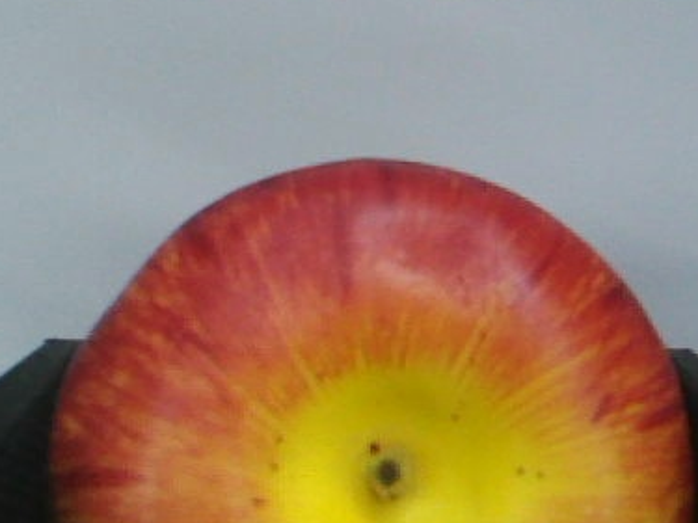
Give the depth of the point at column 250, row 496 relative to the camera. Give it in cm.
9.2 cm
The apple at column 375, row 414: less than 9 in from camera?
yes
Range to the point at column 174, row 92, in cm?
21.0 cm
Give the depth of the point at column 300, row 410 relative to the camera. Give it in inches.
3.6 in
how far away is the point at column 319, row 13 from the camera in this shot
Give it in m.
0.201 m
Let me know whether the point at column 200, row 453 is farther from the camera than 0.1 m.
no
